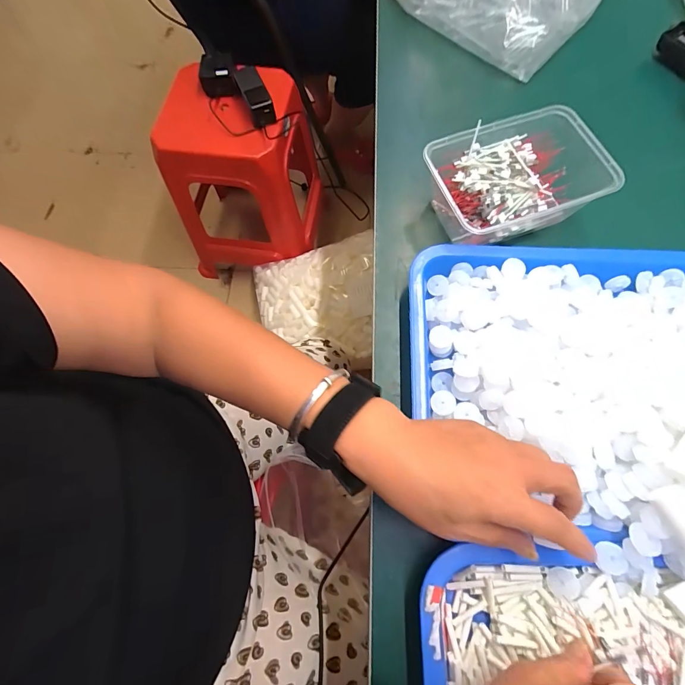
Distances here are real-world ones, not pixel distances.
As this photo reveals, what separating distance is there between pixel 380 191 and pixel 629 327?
294 millimetres

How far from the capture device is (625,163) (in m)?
0.549

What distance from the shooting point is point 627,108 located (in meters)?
0.545

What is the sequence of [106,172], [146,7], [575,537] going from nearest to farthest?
1. [575,537]
2. [106,172]
3. [146,7]

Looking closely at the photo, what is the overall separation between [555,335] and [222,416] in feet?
1.350

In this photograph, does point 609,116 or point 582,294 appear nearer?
point 582,294

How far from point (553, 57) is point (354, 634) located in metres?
0.814

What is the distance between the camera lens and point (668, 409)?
0.952 ft

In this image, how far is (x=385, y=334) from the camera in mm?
370

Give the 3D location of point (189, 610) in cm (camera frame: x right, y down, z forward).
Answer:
(-14.4, 25.4, 34.4)

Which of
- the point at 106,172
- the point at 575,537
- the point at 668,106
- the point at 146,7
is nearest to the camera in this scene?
the point at 575,537

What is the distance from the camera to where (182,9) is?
41.36 inches

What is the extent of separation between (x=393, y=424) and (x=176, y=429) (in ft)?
0.986

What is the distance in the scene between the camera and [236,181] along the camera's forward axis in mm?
906

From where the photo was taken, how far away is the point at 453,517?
22.7cm

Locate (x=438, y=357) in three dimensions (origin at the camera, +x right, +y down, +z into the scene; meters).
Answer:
(0.090, 0.014, 0.340)

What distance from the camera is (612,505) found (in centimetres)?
27.7

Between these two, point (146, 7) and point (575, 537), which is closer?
point (575, 537)

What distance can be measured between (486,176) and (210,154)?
71.2 centimetres

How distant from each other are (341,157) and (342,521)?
1369mm

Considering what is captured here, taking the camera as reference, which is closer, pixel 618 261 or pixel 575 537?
pixel 575 537

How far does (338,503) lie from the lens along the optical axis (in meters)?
0.790

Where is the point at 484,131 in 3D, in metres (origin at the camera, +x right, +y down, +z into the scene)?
(0.148, -0.220, 0.380)
